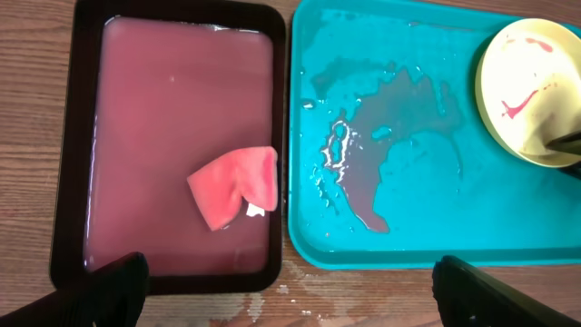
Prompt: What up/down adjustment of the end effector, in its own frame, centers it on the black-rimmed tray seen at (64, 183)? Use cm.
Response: 5.1 cm down

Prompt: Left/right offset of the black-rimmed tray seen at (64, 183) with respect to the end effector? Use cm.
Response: 19.2 cm to the left

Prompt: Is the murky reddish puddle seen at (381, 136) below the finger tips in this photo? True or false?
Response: false

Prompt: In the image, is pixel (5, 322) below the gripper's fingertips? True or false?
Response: true

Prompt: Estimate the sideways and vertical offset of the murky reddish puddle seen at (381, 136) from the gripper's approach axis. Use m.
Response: 0.102 m to the right / 0.046 m down

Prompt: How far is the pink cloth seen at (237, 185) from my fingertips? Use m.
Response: 0.178 m

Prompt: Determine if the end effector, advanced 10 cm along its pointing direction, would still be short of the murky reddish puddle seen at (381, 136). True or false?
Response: true

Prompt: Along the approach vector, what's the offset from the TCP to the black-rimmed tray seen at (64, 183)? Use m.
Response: 0.144 m

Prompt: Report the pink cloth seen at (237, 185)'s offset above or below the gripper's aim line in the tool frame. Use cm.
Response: 6.2 cm down

